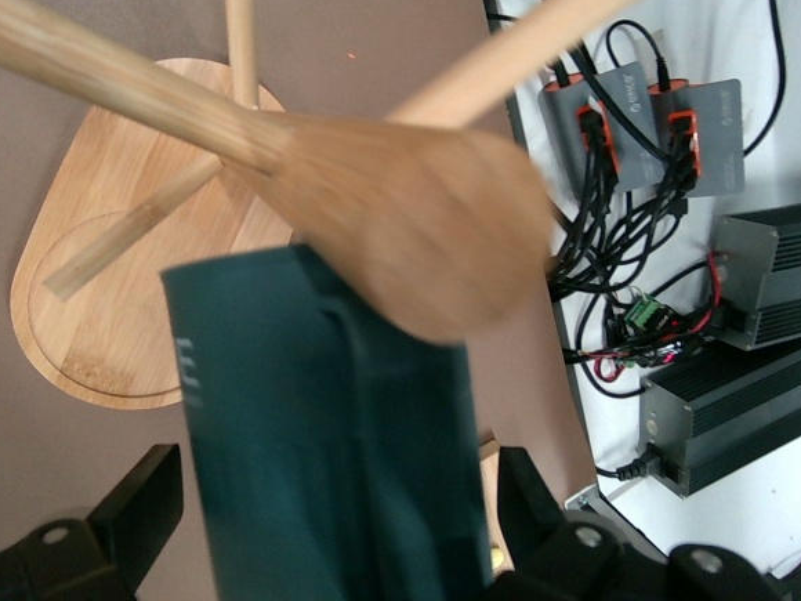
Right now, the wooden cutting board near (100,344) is 22 cm from the gripper tips.
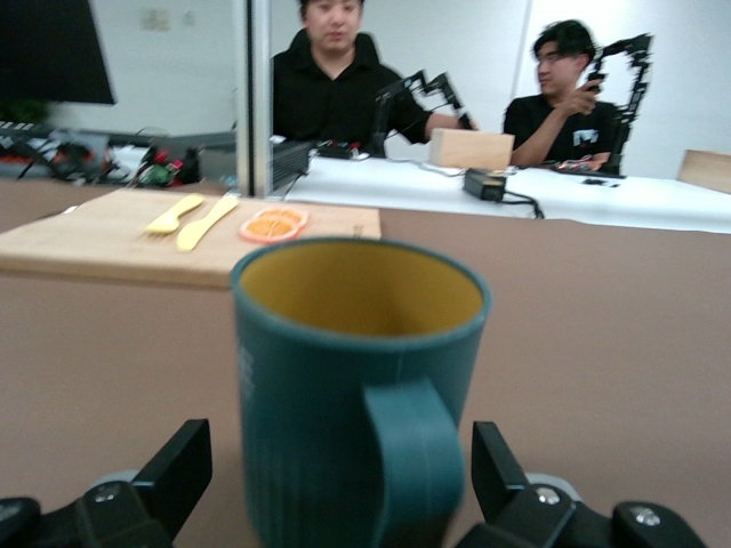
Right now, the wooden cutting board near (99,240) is 33 cm from the gripper tips.
